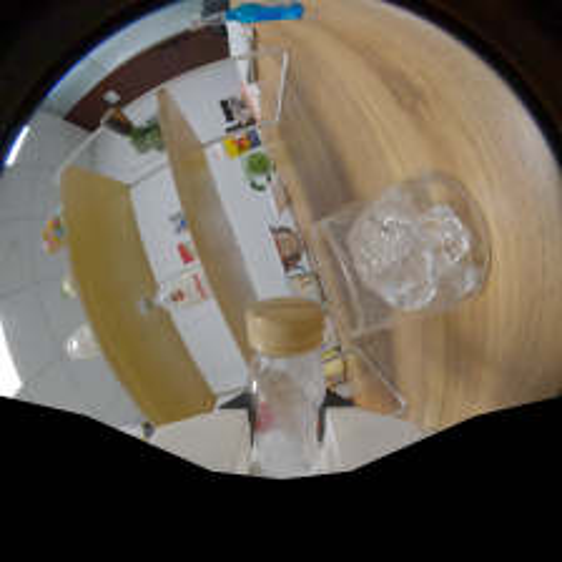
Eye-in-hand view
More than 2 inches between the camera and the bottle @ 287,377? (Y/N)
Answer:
Y
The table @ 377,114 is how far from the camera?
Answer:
About 4.2 inches.
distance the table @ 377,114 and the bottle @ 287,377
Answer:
Looks like 6.8 inches.
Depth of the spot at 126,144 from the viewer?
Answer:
Depth: 5.8 inches.
